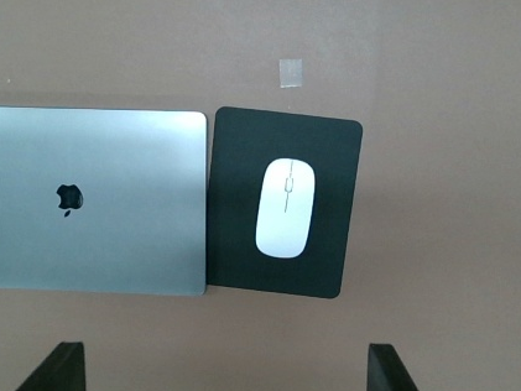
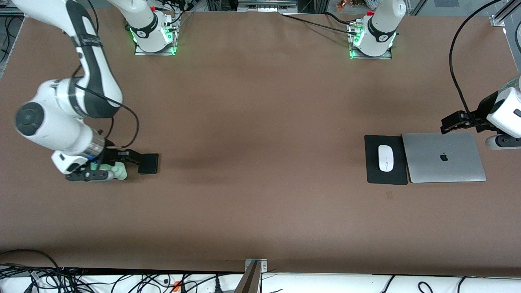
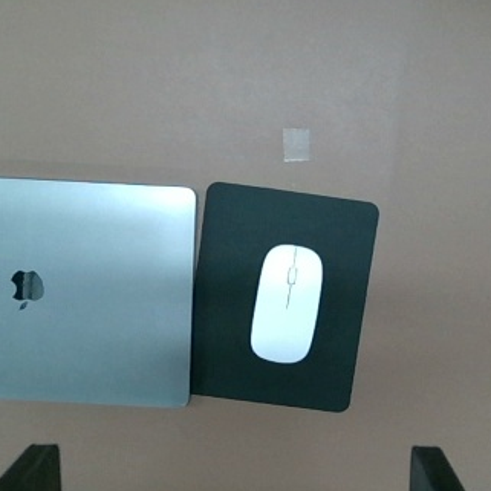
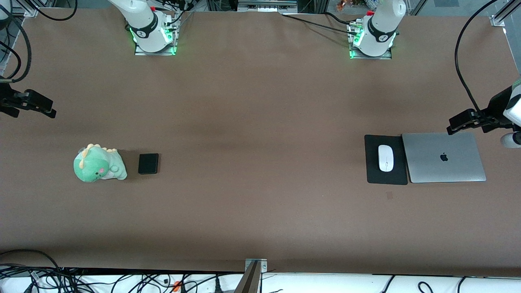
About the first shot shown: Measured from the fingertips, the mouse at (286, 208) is 38.0 cm away.
